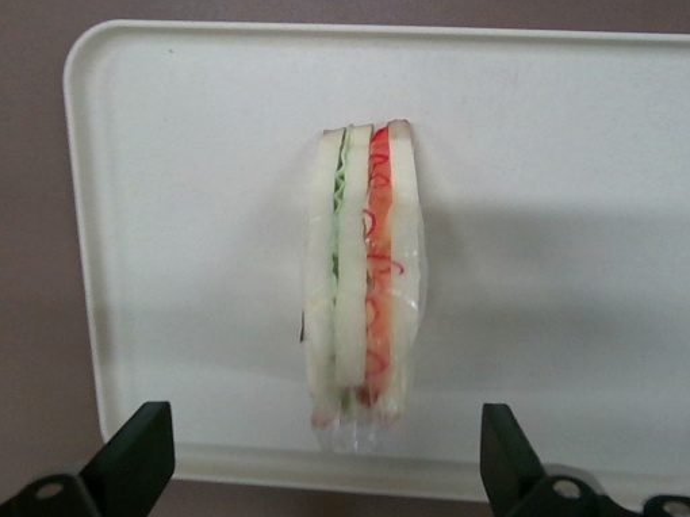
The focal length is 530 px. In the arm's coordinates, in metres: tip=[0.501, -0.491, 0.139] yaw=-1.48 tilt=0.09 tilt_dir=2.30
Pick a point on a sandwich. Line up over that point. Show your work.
Sandwich: at (363, 276)
Where the gripper would land: (344, 358)
Gap right in the picture: about 0.007 m
Gap up in the picture: about 0.028 m
Picture right, in the arm's axes = (cos(yaw), sin(yaw)) = (cos(-1.48), sin(-1.48)) = (0.091, -0.996)
Picture up, in the arm's axes = (-sin(yaw), cos(yaw)) = (0.996, 0.091)
Move = gap right * picture right + gap up * picture up = 0.007 * (0.091, -0.996) + 0.028 * (0.996, 0.091) = (0.029, -0.004) m
Goal = tip + move = (0.501, -0.491) + (0.029, -0.004) = (0.530, -0.495) m
Length of the move = sqrt(0.029^2 + (-0.004)^2) = 0.029 m
Lined up to begin with (within 0.02 m)? 0.029 >= 0.02, so no
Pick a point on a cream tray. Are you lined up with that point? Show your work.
Cream tray: at (583, 182)
Where the gripper would land: (344, 358)
Gap right in the picture: about 0.117 m
Gap up in the picture: about 0.057 m
Picture right, in the arm's axes = (cos(yaw), sin(yaw)) = (cos(-1.48), sin(-1.48)) = (0.091, -0.996)
Picture up, in the arm's axes = (-sin(yaw), cos(yaw)) = (0.996, 0.091)
Move = gap right * picture right + gap up * picture up = 0.117 * (0.091, -0.996) + 0.057 * (0.996, 0.091) = (0.067, -0.111) m
Goal = tip + move = (0.501, -0.491) + (0.067, -0.111) = (0.568, -0.602) m
Length of the move = sqrt(0.067^2 + (-0.111)^2) = 0.130 m
Lined up (within 0.02 m)? 0.130 >= 0.02, so no
